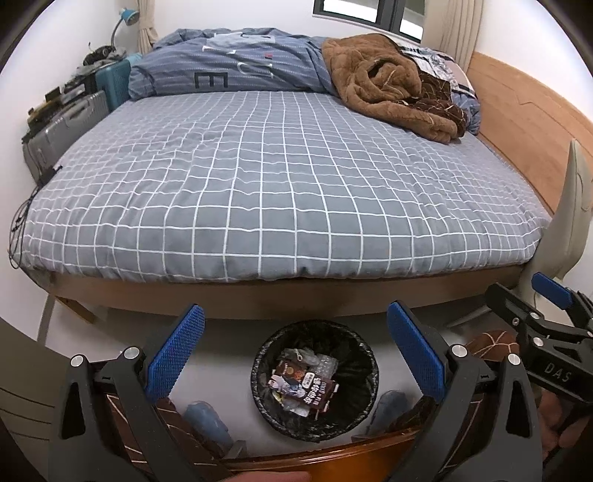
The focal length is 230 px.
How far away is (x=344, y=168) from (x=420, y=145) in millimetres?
392

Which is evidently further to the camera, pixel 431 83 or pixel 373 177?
pixel 431 83

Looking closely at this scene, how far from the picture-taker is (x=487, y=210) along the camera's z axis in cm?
43.0

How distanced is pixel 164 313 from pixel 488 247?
0.76 metres

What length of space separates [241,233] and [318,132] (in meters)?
0.39

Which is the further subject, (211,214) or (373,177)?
(373,177)

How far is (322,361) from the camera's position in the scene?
0.57 m

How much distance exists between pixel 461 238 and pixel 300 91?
2.955 ft

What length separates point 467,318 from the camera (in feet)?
2.19

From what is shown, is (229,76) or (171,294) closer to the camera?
(171,294)

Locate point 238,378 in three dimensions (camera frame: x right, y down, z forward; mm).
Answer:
(-175, 423, 612)

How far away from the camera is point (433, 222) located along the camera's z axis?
0.37 meters

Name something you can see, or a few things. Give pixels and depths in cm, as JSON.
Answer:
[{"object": "checked grey bed", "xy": [282, 193], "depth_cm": 35.6}, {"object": "black-lined bin", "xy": [315, 382], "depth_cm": 49.7}, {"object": "brown blanket", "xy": [393, 85], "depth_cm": 71.1}]

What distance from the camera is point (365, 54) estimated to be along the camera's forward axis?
72.5 cm

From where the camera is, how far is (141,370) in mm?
60

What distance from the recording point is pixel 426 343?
7.3cm

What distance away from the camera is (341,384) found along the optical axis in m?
0.53

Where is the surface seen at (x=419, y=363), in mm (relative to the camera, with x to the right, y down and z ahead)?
(51, 49, 73)
